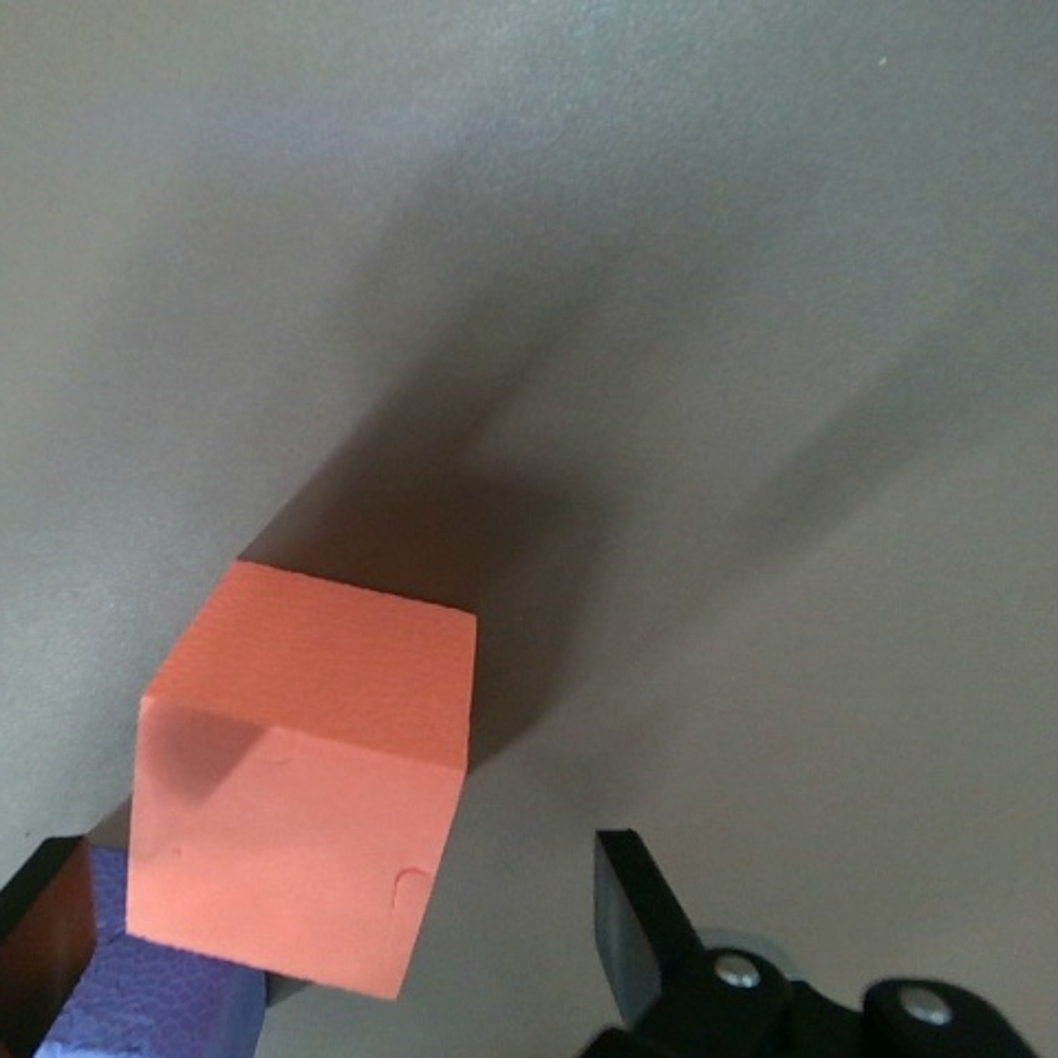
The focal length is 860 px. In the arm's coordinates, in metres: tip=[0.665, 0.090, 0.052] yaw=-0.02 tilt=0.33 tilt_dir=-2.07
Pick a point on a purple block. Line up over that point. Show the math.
Purple block: at (148, 1001)
Going straight down, the gripper lands at: (346, 843)
Gap right in the image: about -0.055 m
Gap up in the image: about -0.070 m
Image right, in the arm's axes = (cos(yaw), sin(yaw)) = (cos(-0.02), sin(-0.02)) = (1.000, -0.020)
Image up, in the arm's axes = (-sin(yaw), cos(yaw)) = (0.020, 1.000)
Move = gap right * image right + gap up * image up = -0.055 * (1.000, -0.020) + (-0.070) * (0.020, 1.000) = (-0.056, -0.069) m
Target = tip + move = (0.665, 0.090) + (-0.056, -0.069) = (0.609, 0.021) m
Length of the move = sqrt((-0.056)^2 + (-0.069)^2) = 0.089 m
Lined up before the move (within 0.02 m)? 0.089 >= 0.02, so no
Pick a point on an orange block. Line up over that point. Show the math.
Orange block: at (305, 715)
Going straight down, the gripper lands at: (346, 843)
Gap right in the image: about -0.007 m
Gap up in the image: about 0.028 m
Image right, in the arm's axes = (cos(yaw), sin(yaw)) = (cos(-0.02), sin(-0.02)) = (1.000, -0.020)
Image up, in the arm's axes = (-sin(yaw), cos(yaw)) = (0.020, 1.000)
Move = gap right * image right + gap up * image up = -0.007 * (1.000, -0.020) + 0.028 * (0.020, 1.000) = (-0.006, 0.028) m
Target = tip + move = (0.665, 0.090) + (-0.006, 0.028) = (0.659, 0.118) m
Length of the move = sqrt((-0.006)^2 + 0.028^2) = 0.029 m
Lined up before the move (within 0.02 m)? 0.029 >= 0.02, so no
